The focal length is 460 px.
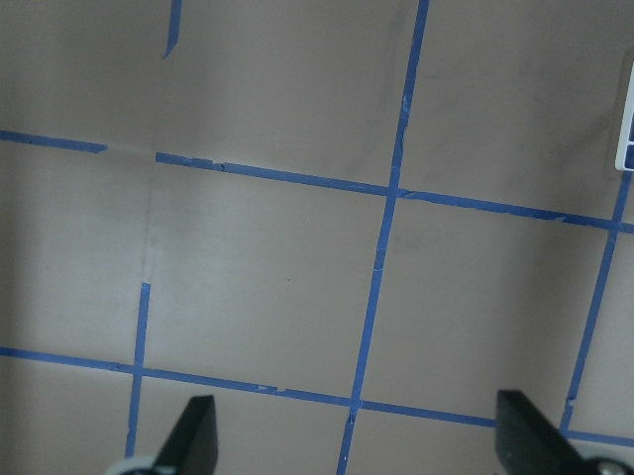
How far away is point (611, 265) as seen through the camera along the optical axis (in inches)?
19.39

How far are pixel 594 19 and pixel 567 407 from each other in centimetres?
41.7

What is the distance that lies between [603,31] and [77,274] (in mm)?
607

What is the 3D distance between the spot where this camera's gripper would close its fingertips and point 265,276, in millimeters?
349

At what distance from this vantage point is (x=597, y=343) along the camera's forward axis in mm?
506

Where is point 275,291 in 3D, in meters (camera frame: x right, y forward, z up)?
(-0.052, 0.502, -0.062)

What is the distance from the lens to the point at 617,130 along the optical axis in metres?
0.472

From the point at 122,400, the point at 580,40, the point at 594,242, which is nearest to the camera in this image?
the point at 580,40

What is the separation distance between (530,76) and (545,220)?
0.149 metres

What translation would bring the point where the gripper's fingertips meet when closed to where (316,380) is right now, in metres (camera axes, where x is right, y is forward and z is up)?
(-0.018, 0.357, -0.105)

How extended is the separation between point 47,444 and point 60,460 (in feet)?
0.082

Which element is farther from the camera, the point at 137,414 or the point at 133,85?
the point at 137,414

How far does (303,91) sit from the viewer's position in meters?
0.471

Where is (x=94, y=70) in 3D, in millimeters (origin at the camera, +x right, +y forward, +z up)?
(-235, 470, 169)

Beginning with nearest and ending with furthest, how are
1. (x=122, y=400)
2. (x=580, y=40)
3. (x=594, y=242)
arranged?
(x=580, y=40) → (x=594, y=242) → (x=122, y=400)

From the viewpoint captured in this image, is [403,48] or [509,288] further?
[509,288]

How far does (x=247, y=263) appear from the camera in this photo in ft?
1.635

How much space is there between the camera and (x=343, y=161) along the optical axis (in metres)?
0.481

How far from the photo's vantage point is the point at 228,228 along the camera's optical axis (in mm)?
493

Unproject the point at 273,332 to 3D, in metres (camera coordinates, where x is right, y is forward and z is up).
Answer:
(-0.054, 0.509, -0.109)

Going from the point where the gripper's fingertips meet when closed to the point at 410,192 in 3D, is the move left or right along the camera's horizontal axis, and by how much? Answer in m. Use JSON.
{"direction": "right", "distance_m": 0.082}

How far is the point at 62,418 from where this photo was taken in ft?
1.728

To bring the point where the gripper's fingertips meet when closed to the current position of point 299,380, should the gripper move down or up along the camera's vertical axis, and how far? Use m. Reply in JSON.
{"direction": "down", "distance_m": 0.105}

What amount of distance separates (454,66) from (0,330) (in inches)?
22.47

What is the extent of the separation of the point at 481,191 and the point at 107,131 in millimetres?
398

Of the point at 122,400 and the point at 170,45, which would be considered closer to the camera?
the point at 170,45

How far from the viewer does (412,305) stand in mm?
503
